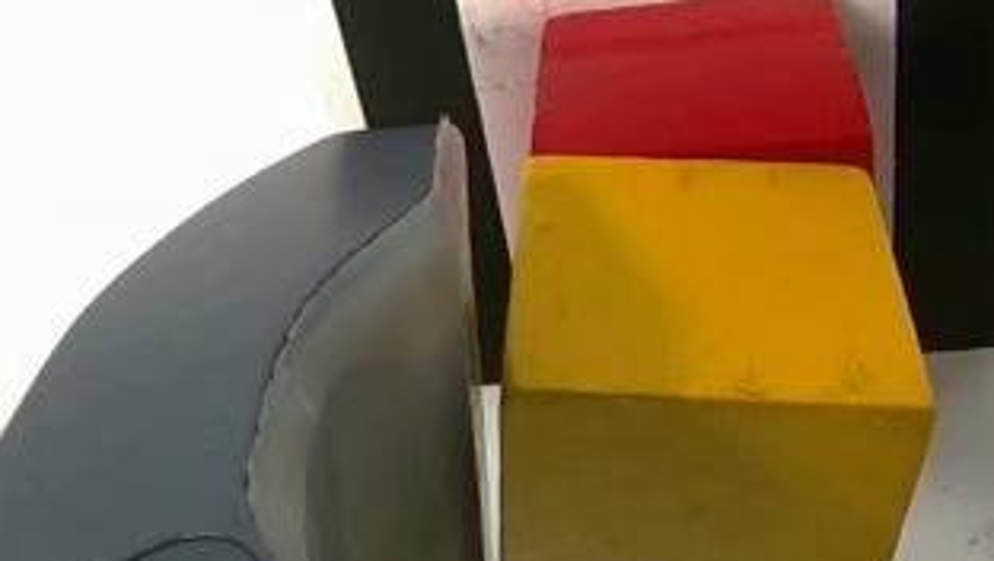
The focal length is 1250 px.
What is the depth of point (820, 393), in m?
0.115
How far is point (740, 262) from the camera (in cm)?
12.9
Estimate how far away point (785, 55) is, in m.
0.160
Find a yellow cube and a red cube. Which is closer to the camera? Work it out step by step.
Yellow cube: pixel (718, 396), depth ≈ 11.5 cm
Red cube: pixel (718, 78), depth ≈ 15.9 cm
Depths: 11.5 < 15.9
Closer to the camera: yellow cube
